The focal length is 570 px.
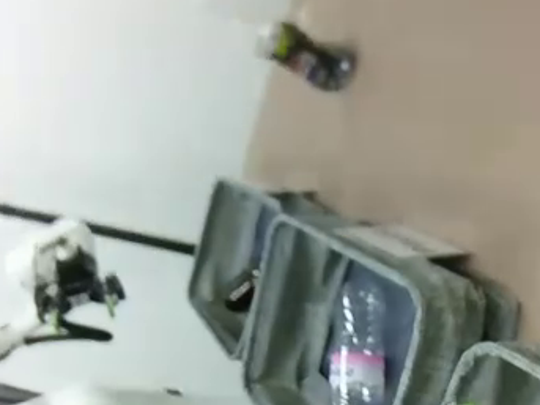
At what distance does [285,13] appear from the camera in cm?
96.3

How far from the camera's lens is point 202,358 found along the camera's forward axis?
5.917 feet

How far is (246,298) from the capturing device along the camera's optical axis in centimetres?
86.0

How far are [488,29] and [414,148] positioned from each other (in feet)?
0.507

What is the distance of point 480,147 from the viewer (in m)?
0.515

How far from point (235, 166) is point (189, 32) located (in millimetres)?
379

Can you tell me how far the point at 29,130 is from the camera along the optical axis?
1397 millimetres

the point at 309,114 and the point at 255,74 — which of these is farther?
the point at 255,74

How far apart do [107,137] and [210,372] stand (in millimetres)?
858

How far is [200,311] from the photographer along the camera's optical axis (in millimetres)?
898

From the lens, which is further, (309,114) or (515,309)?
(309,114)

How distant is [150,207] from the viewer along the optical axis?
1.539 meters

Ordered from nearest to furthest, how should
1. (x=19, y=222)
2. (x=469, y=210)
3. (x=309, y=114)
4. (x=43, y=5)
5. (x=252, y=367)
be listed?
(x=469, y=210)
(x=252, y=367)
(x=309, y=114)
(x=43, y=5)
(x=19, y=222)

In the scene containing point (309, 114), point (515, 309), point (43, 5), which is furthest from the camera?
point (43, 5)

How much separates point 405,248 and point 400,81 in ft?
0.809

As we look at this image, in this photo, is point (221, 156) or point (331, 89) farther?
point (221, 156)

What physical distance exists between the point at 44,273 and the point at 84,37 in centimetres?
68.9

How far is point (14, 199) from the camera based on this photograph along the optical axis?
4.761 ft

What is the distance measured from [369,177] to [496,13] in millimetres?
251

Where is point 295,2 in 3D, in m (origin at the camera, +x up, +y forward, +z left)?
(0.384, 1.053, -0.048)

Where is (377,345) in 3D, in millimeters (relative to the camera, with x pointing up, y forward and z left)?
(-152, 589, -115)

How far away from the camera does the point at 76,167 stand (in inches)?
57.40

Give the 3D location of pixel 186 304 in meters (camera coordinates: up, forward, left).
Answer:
(-0.313, 1.730, 0.258)
